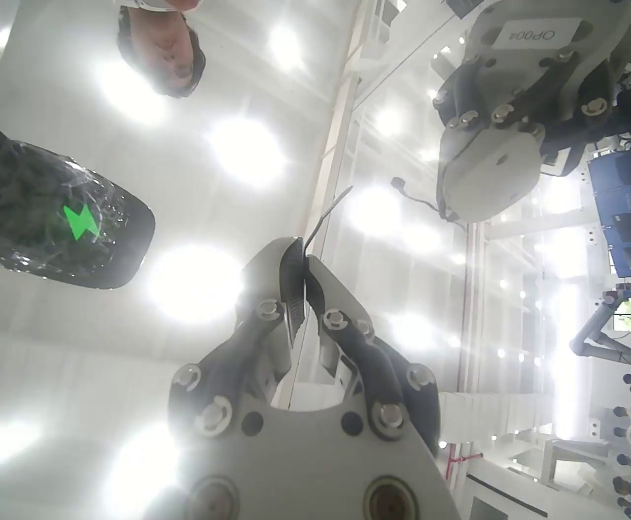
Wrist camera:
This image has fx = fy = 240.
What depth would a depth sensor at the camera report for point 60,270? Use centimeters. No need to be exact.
27 cm
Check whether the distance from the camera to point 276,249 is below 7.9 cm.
No
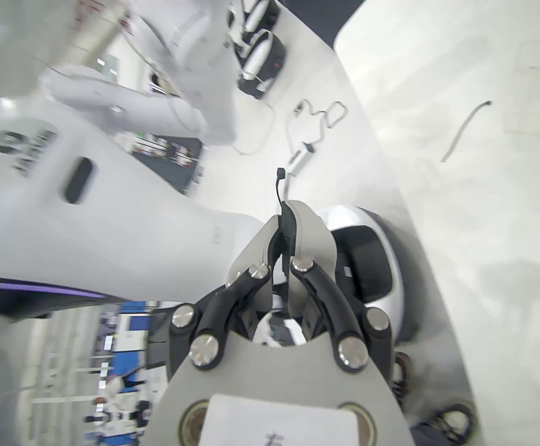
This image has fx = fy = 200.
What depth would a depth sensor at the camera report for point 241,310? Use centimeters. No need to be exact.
8 cm
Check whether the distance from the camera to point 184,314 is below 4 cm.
No
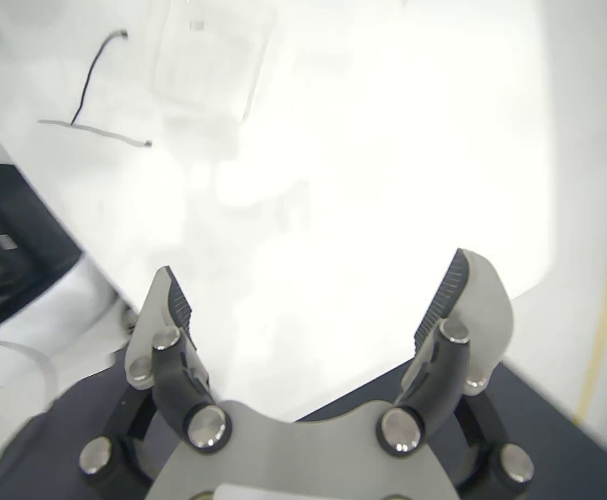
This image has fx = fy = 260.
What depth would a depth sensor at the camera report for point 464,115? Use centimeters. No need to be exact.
31 cm
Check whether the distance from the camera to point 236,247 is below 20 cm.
No
